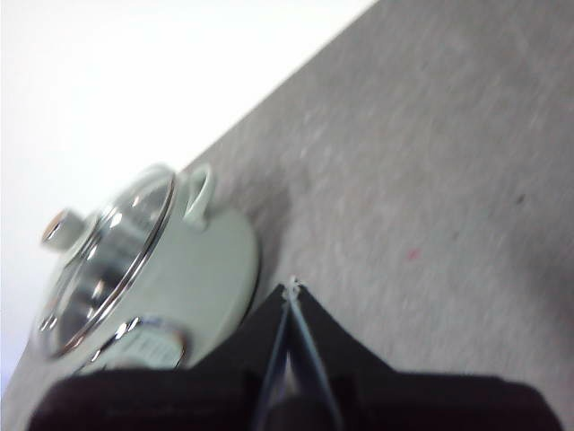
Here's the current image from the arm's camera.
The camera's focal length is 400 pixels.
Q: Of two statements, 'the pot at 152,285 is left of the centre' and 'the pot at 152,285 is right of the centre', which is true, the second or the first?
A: the first
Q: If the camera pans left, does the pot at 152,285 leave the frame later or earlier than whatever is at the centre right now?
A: later
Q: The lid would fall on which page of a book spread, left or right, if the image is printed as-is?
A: left
